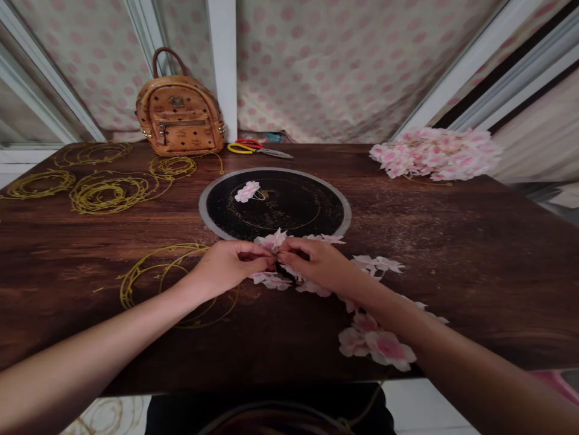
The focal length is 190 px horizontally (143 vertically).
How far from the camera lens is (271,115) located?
64.5 centimetres

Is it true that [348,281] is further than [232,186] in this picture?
No

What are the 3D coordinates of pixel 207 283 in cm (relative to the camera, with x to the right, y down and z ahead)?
(-8.8, 9.5, 19.1)

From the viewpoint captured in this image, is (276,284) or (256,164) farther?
(256,164)

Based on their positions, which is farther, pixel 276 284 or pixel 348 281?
pixel 276 284

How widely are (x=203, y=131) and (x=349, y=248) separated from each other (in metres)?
0.48

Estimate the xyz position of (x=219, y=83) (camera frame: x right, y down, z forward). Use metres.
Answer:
(-0.172, -0.440, 0.428)

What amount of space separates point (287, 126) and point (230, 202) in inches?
21.19

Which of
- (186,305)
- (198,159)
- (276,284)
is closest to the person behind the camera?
(186,305)

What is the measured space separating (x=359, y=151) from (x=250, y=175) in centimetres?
39.6

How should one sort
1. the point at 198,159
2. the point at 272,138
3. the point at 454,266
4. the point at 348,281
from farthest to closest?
the point at 272,138 > the point at 198,159 > the point at 454,266 > the point at 348,281

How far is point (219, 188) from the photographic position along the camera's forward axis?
1.321 ft

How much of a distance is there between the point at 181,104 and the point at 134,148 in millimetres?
240

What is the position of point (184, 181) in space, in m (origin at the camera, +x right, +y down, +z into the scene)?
(-0.244, -0.111, 0.395)

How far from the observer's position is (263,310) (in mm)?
253

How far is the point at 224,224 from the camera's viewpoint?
0.34m

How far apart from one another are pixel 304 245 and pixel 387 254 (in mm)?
178

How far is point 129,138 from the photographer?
57.6cm

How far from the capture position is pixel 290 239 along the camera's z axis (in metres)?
0.27

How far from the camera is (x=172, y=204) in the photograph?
0.34m

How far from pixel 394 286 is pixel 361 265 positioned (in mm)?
65

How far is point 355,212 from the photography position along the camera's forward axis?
0.43 m

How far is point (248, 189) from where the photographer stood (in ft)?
1.23
